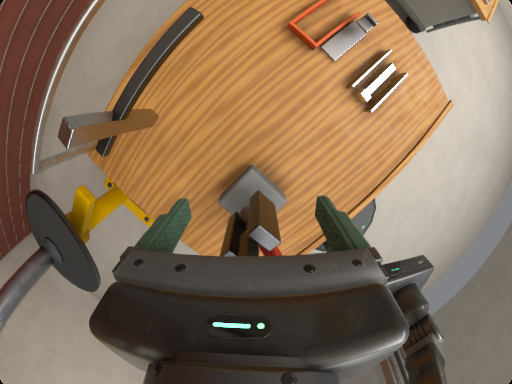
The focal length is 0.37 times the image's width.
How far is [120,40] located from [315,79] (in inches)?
58.74

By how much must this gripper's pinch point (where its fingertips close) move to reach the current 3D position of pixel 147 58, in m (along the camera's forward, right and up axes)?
(0.018, -0.140, 0.190)

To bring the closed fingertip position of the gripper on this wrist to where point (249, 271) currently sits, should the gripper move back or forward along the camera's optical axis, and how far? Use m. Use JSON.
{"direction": "back", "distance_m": 0.096}

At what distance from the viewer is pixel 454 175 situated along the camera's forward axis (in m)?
1.204

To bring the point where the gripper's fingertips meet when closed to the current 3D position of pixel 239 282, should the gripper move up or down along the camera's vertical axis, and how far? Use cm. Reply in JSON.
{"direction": "down", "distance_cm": 1.9}

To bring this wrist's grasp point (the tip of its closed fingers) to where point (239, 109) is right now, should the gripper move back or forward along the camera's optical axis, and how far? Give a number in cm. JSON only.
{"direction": "forward", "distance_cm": 24.6}

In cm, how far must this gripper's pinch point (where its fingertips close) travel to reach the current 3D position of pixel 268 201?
21.7

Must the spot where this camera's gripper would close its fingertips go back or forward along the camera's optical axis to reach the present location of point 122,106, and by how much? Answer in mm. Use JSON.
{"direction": "forward", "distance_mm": 42}

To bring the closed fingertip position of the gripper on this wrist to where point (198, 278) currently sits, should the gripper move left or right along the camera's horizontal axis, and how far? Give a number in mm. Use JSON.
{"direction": "left", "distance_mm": 18}

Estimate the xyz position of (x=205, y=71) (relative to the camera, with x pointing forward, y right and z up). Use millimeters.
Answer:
(372, -117, 279)

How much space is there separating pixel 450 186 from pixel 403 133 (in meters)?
1.813

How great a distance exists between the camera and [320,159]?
1.487 feet

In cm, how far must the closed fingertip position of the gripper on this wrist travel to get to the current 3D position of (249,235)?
12.2

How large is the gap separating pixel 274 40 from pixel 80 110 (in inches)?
67.02

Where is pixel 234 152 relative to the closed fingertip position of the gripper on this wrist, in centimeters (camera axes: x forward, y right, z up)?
(28.6, -4.8, 10.8)

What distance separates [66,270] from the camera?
427mm

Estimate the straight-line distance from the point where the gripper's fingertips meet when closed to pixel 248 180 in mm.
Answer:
262

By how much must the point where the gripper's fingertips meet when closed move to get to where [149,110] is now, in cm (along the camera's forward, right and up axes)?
(14.6, -20.4, 17.2)

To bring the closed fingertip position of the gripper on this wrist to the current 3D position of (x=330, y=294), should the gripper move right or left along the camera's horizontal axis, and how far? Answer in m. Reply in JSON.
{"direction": "right", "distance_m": 0.028}

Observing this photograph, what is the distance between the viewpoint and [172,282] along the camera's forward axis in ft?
0.198
